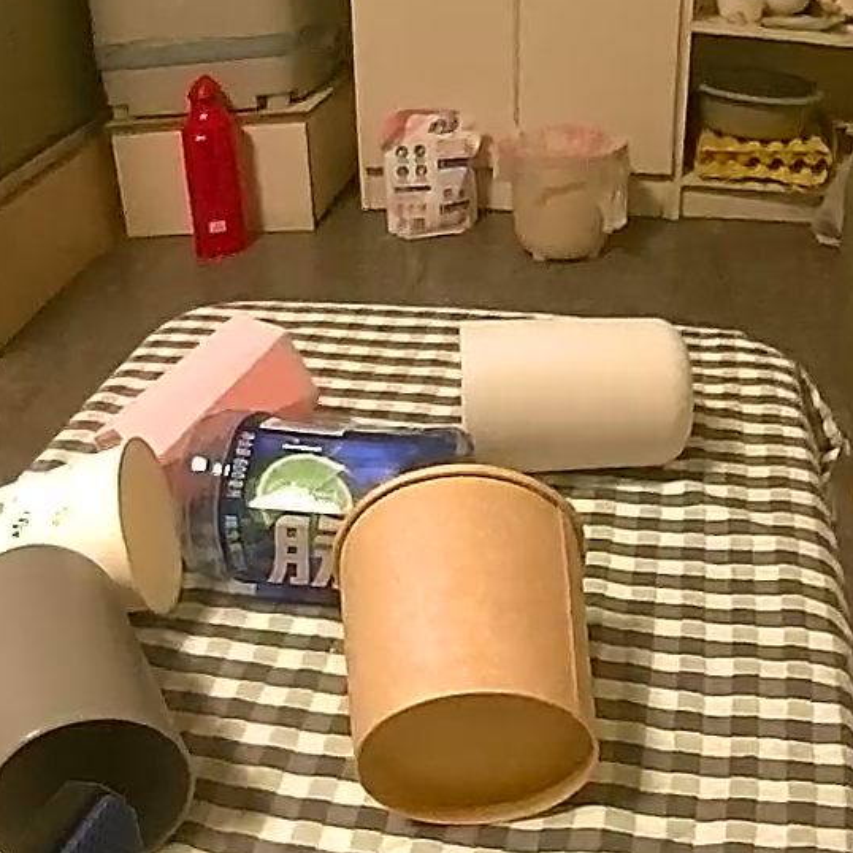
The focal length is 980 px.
the brown paper cup near (459, 568) breadth ... 7 cm.
length estimate for the brown paper cup near (459, 568) ... 12 cm.
